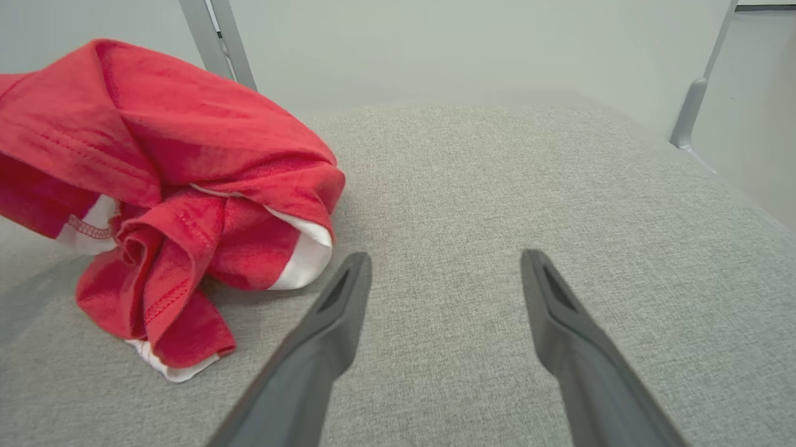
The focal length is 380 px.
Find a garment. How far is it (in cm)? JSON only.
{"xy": [134, 150], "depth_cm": 15.9}
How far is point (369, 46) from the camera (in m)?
0.692
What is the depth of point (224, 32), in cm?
64.0
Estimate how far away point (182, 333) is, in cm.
17.2
